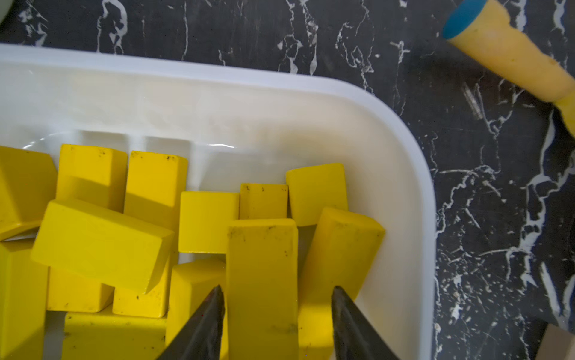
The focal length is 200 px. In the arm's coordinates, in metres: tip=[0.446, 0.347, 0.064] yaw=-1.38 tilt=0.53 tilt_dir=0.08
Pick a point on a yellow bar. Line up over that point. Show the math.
Yellow bar: at (156, 171)
Going straight down, the gripper lands at: (280, 297)
Gap right in the picture ~ -0.072 m
Gap up in the picture ~ 0.058 m
Picture right, in the arm's axes = (cos(yaw), sin(yaw)) = (cos(-1.38), sin(-1.38)) = (0.190, -0.982)
Picture up, in the arm's axes = (-sin(yaw), cos(yaw)) = (0.982, 0.190)
Move = gap right * picture right + gap up * picture up = -0.072 * (0.190, -0.982) + 0.058 * (0.982, 0.190) = (0.043, 0.082) m
New position = tip + move = (0.446, 0.347) + (0.043, 0.082) = (0.489, 0.429) m
Distance to move = sqrt(0.043**2 + 0.082**2) = 0.093 m
Lined up already (within 0.02 m)? 0.093 >= 0.02, so no
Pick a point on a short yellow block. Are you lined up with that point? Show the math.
Short yellow block: at (262, 250)
Going straight down, the gripper lands at: (280, 297)
Gap right in the picture ~ -0.009 m
Gap up in the picture ~ 0.023 m
Picture right, in the arm's axes = (cos(yaw), sin(yaw)) = (cos(-1.38), sin(-1.38)) = (0.190, -0.982)
Picture up, in the arm's axes = (-sin(yaw), cos(yaw)) = (0.982, 0.190)
Move = gap right * picture right + gap up * picture up = -0.009 * (0.190, -0.982) + 0.023 * (0.982, 0.190) = (0.021, 0.013) m
New position = tip + move = (0.446, 0.347) + (0.021, 0.013) = (0.467, 0.360) m
Distance to move = sqrt(0.021**2 + 0.013**2) = 0.025 m
Lined up (within 0.02 m)? 0.025 >= 0.02, so no
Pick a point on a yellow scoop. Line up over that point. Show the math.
Yellow scoop: at (478, 29)
Going straight down, the gripper lands at: (280, 297)
Gap right in the picture ~ 0.121 m
Gap up in the picture ~ 0.141 m
Picture right, in the arm's axes = (cos(yaw), sin(yaw)) = (cos(-1.38), sin(-1.38)) = (0.190, -0.982)
Picture up, in the arm's axes = (-sin(yaw), cos(yaw)) = (0.982, 0.190)
Move = gap right * picture right + gap up * picture up = 0.121 * (0.190, -0.982) + 0.141 * (0.982, 0.190) = (0.161, -0.092) m
New position = tip + move = (0.446, 0.347) + (0.161, -0.092) = (0.607, 0.255) m
Distance to move = sqrt(0.161**2 + (-0.092)**2) = 0.185 m
Lined up already (within 0.02 m)? 0.185 >= 0.02, so no
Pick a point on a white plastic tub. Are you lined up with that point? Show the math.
White plastic tub: at (252, 124)
Going straight down, the gripper lands at: (280, 297)
Gap right in the picture ~ -0.015 m
Gap up in the picture ~ 0.081 m
Picture right, in the arm's axes = (cos(yaw), sin(yaw)) = (cos(-1.38), sin(-1.38)) = (0.190, -0.982)
Picture up, in the arm's axes = (-sin(yaw), cos(yaw)) = (0.982, 0.190)
Move = gap right * picture right + gap up * picture up = -0.015 * (0.190, -0.982) + 0.081 * (0.982, 0.190) = (0.077, 0.030) m
New position = tip + move = (0.446, 0.347) + (0.077, 0.030) = (0.523, 0.377) m
Distance to move = sqrt(0.077**2 + 0.030**2) = 0.083 m
Lined up (within 0.02 m)? 0.083 >= 0.02, so no
